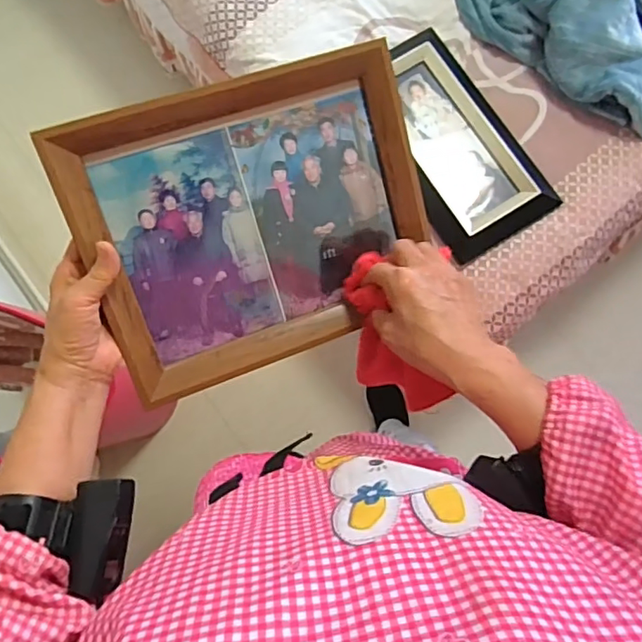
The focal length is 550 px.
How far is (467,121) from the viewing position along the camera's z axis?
93.2cm

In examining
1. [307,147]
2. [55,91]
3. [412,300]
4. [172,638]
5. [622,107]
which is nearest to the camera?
[172,638]

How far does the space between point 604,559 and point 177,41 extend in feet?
4.235

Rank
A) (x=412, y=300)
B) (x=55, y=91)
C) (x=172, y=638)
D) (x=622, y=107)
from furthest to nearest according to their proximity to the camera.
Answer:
(x=55, y=91), (x=622, y=107), (x=412, y=300), (x=172, y=638)

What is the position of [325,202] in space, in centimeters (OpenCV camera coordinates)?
(0.4, -10.8, 47.7)

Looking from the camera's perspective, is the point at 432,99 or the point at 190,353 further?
the point at 432,99

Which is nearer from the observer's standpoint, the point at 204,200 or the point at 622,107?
the point at 204,200

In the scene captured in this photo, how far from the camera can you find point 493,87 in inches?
37.38

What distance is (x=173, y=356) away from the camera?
47.7 centimetres

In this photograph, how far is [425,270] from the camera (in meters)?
0.419

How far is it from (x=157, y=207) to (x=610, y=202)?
79.6cm

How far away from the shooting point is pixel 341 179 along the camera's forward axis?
0.475 metres

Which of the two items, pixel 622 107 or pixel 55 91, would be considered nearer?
pixel 622 107

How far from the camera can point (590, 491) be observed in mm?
364

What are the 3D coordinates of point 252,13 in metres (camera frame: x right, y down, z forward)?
(-0.130, -0.583, 0.985)

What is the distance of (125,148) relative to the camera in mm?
418

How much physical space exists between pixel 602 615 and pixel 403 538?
0.086 metres

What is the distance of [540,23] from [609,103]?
0.581 ft

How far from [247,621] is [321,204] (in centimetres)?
33.0

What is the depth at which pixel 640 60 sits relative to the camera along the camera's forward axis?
88.0cm

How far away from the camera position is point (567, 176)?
92.3 cm

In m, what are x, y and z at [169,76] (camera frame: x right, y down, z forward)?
(-0.411, -0.674, 1.440)

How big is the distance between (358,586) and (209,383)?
0.261 m
